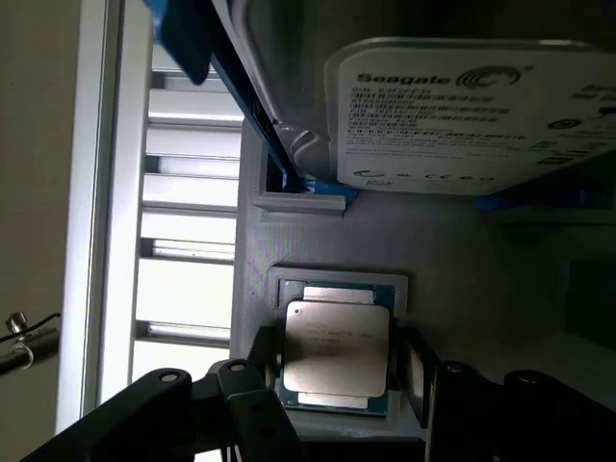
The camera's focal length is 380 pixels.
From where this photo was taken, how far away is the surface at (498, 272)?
The surface at (498, 272) sits about 6.3 inches away.
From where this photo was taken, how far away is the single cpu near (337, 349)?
The single cpu near (337, 349) sits about 6.0 inches away.
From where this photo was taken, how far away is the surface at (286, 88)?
The surface at (286, 88) sits about 2.4 inches away.
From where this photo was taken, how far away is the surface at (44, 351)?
The surface at (44, 351) sits about 15.1 inches away.
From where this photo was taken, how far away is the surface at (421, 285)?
The surface at (421, 285) sits about 6.4 inches away.
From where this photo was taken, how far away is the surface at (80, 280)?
The surface at (80, 280) sits about 7.1 inches away.
